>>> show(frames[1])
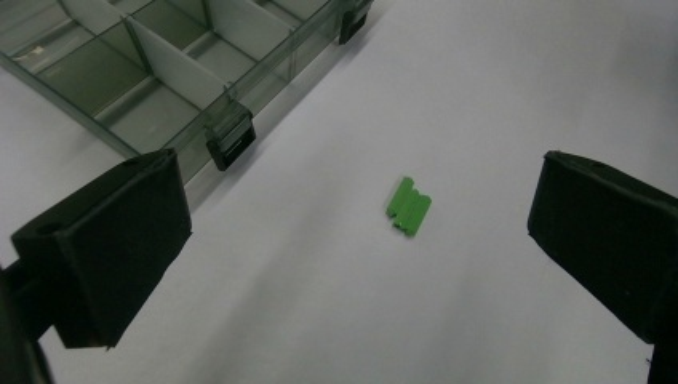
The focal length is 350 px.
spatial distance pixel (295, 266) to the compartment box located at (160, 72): 5.1 inches
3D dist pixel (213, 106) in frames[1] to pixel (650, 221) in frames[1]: 5.9 inches
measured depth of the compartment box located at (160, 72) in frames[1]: 7.5 inches
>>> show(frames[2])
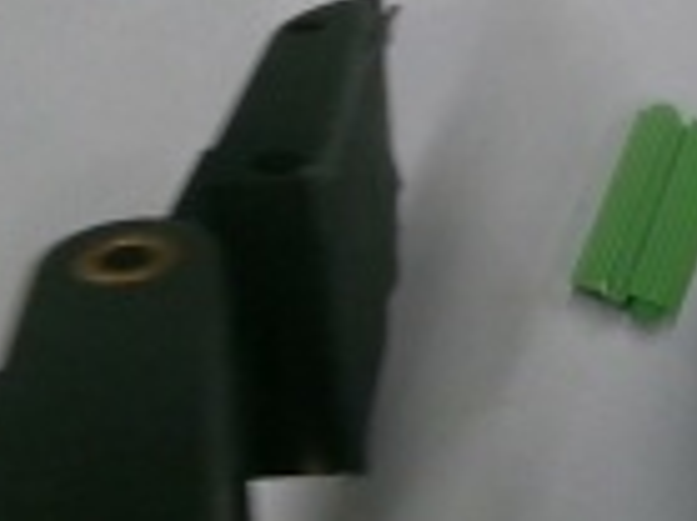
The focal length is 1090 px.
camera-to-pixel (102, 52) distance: 5.4 inches
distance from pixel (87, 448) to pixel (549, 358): 2.9 inches
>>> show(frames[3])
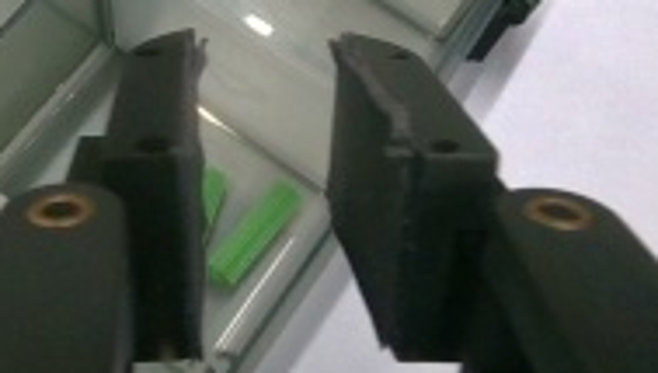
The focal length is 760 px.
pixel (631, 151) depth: 7.4 inches
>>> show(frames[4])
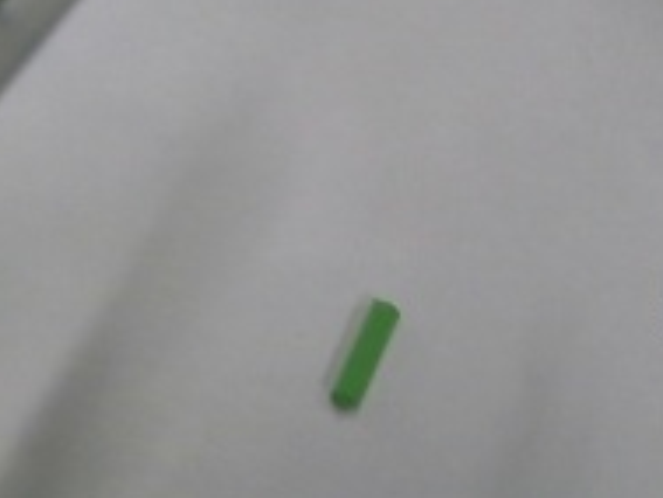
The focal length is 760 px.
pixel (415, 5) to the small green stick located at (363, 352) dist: 3.9 inches
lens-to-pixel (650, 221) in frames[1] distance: 2.4 inches
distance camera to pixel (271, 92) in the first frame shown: 7.7 inches
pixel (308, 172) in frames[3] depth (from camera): 6.4 inches
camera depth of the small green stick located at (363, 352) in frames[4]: 6.7 inches
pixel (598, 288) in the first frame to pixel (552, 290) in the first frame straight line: 5.4 inches
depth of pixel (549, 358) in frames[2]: 5.0 inches
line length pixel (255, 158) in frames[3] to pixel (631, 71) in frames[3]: 3.8 inches
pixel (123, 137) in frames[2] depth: 5.3 inches
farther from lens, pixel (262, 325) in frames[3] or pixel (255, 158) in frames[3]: pixel (255, 158) in frames[3]
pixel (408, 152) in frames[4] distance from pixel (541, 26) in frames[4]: 2.4 inches
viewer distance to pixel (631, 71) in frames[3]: 7.7 inches
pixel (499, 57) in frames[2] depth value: 5.3 inches
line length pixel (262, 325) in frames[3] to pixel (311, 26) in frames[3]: 3.5 inches
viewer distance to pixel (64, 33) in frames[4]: 6.9 inches
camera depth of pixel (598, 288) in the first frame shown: 2.9 inches
